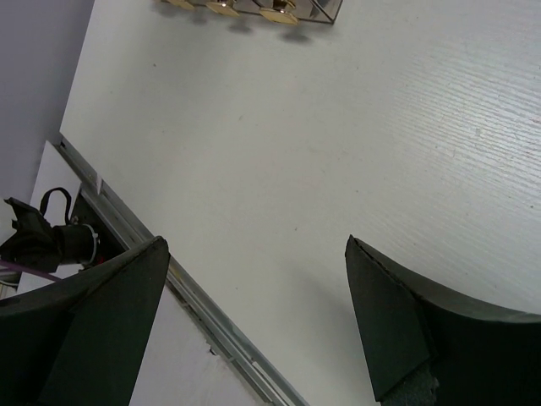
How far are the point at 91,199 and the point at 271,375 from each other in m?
0.440

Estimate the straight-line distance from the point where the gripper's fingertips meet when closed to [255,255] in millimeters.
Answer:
211

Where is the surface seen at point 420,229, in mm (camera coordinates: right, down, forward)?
(118, 17, 260)

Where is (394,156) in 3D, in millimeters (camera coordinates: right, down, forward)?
(103, -43, 274)

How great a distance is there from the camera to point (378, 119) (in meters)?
0.283

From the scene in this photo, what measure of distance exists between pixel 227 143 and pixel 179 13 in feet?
0.706

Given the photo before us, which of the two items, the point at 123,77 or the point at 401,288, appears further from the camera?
the point at 123,77

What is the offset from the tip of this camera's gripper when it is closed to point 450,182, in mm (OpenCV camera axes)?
(142, -36, 100)

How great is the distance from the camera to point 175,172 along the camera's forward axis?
1.452 feet

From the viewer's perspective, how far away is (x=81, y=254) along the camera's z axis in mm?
506

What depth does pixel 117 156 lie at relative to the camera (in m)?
0.533

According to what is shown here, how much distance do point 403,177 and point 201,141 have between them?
0.249 meters

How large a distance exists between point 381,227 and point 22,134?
0.727 m

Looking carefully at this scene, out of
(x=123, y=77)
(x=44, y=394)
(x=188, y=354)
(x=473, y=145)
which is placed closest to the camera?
(x=44, y=394)

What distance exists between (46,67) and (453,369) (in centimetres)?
79.5

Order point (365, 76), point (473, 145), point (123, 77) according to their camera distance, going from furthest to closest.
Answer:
point (123, 77)
point (365, 76)
point (473, 145)

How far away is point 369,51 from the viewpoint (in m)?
0.289

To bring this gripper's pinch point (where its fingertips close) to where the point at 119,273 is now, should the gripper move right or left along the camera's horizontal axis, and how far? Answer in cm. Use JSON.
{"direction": "left", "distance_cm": 4.0}

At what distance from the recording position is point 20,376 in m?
0.063

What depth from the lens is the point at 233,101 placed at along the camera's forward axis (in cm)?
38.3

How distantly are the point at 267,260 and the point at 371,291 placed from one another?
239 millimetres

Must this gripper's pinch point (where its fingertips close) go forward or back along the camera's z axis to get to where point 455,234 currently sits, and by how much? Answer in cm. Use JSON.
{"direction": "forward", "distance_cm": 9.6}

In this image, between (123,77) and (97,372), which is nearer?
(97,372)

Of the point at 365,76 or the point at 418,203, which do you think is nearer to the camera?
the point at 418,203

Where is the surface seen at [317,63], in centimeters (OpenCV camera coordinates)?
(4.5, -14.0, 32.0)

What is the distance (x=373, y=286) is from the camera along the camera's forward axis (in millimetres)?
111

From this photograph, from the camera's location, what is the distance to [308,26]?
0.328m
